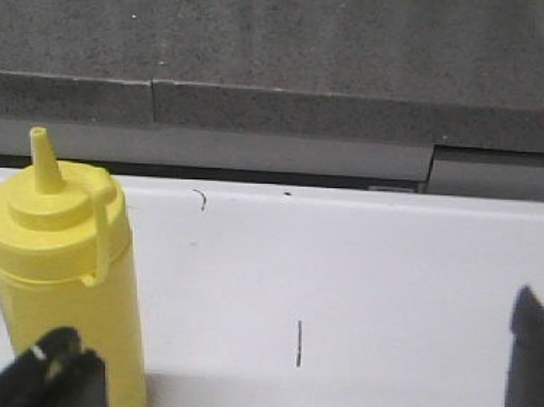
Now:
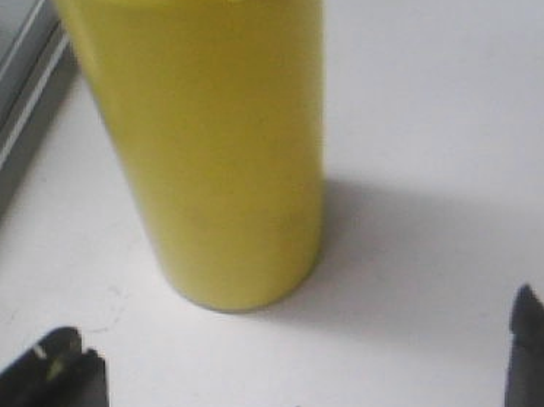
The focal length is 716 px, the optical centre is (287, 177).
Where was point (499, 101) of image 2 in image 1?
[264, 313]
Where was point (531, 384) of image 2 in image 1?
on the gripper
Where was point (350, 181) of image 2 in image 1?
[169, 373]
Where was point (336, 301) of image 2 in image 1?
out of view
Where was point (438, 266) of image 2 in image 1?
out of view
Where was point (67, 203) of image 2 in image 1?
out of view
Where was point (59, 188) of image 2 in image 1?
out of view
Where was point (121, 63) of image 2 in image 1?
[29, 316]
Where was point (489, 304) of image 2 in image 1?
out of view
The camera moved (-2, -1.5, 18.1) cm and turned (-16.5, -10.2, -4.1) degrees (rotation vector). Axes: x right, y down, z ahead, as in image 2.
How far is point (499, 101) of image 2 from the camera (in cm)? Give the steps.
Same point in image 1: (264, 313)
Lens distortion: small
With the camera's turn undone = (264, 313) rotated by (16.5, 10.2, 4.1) degrees = (390, 108)
Shift in x = 390 - 499 = -109 px
Pixels from centre = 390 - 287 = 103 px
Depth = (focal length * move right - pixels from centre * move ahead) / shift = (716 * (-2) - 103 * 18.1) / (-109) = (-1432 - 1864.3) / (-109) = -3296.3 / (-109) = 30.2 cm
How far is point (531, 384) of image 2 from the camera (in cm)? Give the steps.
Same point in image 1: it moves with the camera, so can't triangulate
Depth by eye ≈ 10.4 cm
